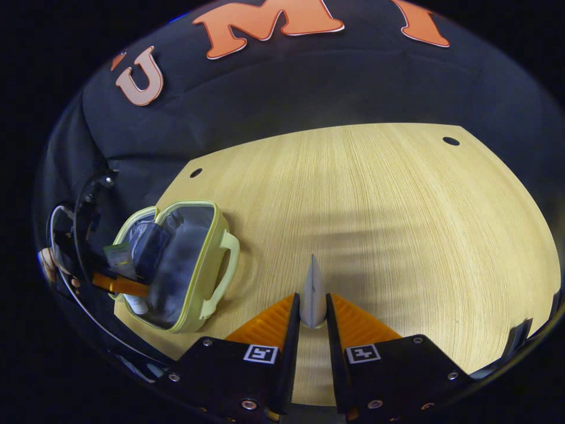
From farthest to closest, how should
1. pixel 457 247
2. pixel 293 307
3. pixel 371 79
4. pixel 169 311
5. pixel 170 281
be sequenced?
pixel 371 79 → pixel 170 281 → pixel 169 311 → pixel 457 247 → pixel 293 307

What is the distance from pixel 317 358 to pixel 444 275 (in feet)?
0.76

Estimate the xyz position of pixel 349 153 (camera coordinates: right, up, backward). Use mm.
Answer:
(168, 171, -443)

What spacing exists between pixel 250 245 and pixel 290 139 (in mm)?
418

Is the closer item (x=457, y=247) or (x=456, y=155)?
(x=457, y=247)

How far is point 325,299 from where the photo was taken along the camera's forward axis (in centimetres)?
12.6

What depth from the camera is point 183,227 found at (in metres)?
0.41

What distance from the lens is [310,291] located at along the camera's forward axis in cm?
12.6

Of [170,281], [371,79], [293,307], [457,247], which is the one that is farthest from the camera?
[371,79]

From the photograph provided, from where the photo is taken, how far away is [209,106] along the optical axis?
0.50 m

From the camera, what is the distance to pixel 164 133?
1.874 ft

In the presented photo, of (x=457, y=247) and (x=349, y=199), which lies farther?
(x=349, y=199)

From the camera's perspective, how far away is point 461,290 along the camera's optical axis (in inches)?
6.32

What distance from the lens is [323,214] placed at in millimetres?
346

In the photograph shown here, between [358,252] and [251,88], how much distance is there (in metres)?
0.55

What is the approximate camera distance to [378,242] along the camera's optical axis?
0.891 ft

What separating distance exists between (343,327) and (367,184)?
0.34 meters

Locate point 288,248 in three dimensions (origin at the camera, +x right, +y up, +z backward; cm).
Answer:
(0.9, -7.2, -32.0)

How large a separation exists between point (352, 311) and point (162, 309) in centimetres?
35.6

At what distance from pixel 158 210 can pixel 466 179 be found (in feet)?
2.46

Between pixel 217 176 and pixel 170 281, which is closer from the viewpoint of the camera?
pixel 170 281

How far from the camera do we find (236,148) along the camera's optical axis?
0.66 metres

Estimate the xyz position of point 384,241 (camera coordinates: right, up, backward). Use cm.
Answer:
(16.1, -5.3, -26.9)
